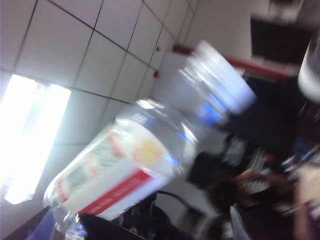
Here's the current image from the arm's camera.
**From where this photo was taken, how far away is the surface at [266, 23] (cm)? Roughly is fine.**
~121 cm

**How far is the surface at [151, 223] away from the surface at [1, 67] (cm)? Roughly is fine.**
~142 cm

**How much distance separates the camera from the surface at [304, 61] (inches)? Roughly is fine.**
~32 in

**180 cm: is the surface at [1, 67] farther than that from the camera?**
nope

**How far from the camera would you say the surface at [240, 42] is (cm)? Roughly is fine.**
~294 cm

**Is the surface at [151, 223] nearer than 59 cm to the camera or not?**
yep

